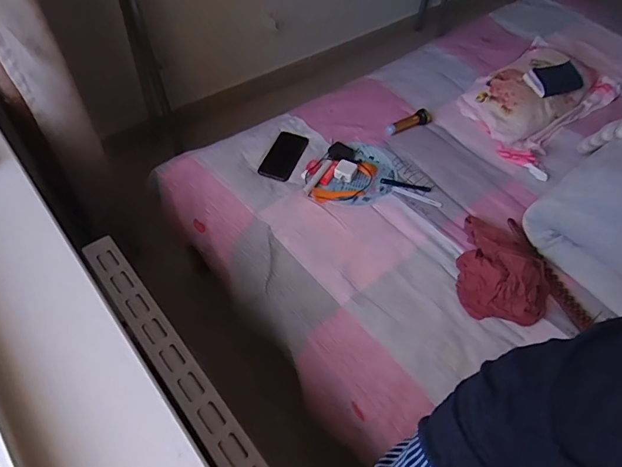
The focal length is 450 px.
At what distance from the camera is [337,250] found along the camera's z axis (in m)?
0.985

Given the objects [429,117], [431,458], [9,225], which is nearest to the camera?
[431,458]

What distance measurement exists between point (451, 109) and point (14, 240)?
1.106 metres

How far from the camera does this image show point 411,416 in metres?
0.790

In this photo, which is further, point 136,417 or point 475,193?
point 475,193

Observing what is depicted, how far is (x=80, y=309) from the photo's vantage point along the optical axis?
2.096 feet

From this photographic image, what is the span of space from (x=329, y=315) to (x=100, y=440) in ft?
1.504

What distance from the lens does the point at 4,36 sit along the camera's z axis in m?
0.851

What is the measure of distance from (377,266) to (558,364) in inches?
25.76

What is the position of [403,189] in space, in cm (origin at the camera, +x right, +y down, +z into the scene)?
(23.3, -11.1, 111.4)

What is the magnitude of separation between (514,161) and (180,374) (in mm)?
959

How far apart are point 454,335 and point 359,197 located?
396mm

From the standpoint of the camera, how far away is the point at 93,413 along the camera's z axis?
0.565 meters

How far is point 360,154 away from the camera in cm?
117.9

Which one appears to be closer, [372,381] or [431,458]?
[431,458]

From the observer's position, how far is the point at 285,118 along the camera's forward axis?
125.2cm

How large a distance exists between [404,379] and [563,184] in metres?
0.538

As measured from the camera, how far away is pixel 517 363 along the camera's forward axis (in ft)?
1.181

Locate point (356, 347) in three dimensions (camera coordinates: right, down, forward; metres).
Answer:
(0.088, 0.218, 0.862)

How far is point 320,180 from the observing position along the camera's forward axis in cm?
110.7

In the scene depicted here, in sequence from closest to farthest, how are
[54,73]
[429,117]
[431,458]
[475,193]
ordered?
[431,458]
[54,73]
[475,193]
[429,117]

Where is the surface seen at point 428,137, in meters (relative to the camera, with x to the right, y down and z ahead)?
(0.335, -0.272, 1.265)
